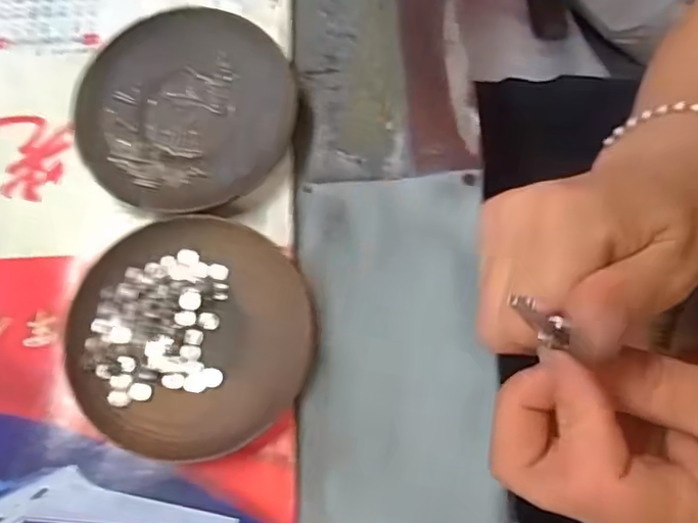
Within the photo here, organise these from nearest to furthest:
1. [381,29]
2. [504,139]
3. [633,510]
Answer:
[633,510]
[381,29]
[504,139]

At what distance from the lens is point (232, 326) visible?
12.10 inches

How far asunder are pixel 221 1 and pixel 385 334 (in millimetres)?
219

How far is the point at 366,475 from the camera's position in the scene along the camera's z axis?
0.928ft

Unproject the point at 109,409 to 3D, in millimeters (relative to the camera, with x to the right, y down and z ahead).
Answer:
(-112, 69, 294)

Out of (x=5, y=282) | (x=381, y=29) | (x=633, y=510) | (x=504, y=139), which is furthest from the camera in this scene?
(x=504, y=139)

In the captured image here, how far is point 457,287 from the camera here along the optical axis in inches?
12.03

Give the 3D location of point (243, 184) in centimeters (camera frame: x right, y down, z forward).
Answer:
(-5.5, -4.0, 32.6)

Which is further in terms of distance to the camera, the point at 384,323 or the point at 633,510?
the point at 384,323

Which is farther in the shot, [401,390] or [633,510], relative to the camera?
[401,390]

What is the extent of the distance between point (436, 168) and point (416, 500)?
0.17m

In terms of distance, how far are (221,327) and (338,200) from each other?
0.286 ft

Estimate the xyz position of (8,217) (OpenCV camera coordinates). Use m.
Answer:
(-0.181, -0.024, 0.334)

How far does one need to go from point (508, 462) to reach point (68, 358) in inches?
8.34

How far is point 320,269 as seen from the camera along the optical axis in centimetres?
31.1

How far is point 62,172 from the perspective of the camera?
0.34 m

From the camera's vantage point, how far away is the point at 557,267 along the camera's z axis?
0.643ft

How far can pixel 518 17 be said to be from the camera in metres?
1.03

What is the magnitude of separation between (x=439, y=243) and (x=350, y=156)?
71 millimetres

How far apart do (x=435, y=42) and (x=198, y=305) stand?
0.647 feet

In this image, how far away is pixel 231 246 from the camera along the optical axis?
0.31m

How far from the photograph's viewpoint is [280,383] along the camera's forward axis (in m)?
0.30

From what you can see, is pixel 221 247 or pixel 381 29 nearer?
pixel 221 247
